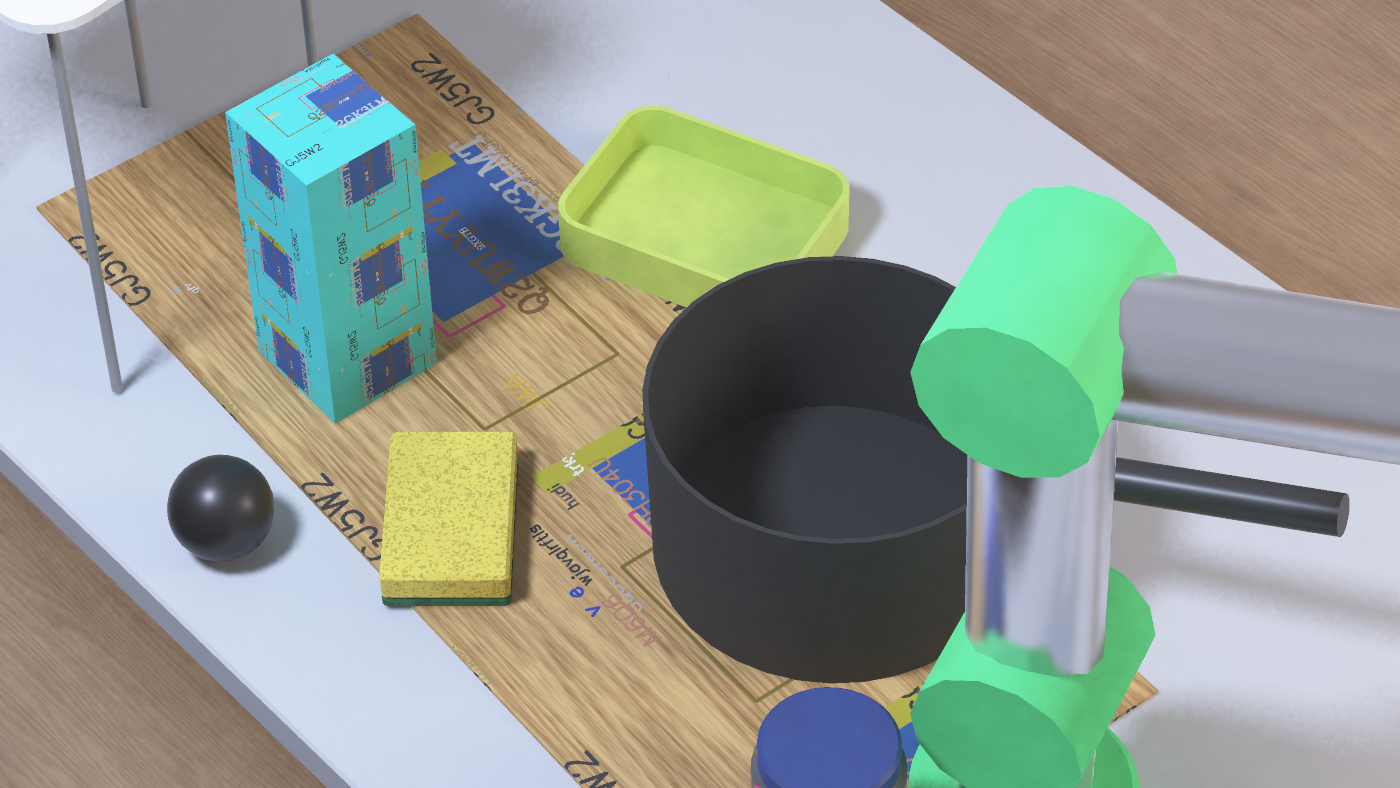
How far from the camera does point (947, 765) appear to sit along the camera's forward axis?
6.008 feet

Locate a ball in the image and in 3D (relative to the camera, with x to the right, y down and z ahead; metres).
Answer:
(220, 508), at (-0.251, 0.060, 2.005)

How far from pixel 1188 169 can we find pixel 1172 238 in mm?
955

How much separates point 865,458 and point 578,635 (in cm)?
19.4

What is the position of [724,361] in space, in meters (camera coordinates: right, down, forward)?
(0.013, -0.017, 2.055)

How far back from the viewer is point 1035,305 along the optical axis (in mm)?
1613

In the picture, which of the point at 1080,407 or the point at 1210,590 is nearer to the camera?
the point at 1080,407

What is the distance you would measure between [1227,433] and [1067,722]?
0.638 feet

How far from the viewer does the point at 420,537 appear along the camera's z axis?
2.02m

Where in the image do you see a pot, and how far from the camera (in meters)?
(842, 459), 2.080 meters

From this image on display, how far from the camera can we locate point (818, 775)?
1.79 meters

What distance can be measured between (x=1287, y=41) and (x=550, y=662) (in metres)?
1.45

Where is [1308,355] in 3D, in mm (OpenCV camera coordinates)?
(258, -16, 1626)

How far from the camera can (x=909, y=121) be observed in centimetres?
227.0

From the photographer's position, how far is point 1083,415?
1615 mm

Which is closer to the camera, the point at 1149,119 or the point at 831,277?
the point at 831,277

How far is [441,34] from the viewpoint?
7.634 feet

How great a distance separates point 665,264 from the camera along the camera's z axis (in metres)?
2.15
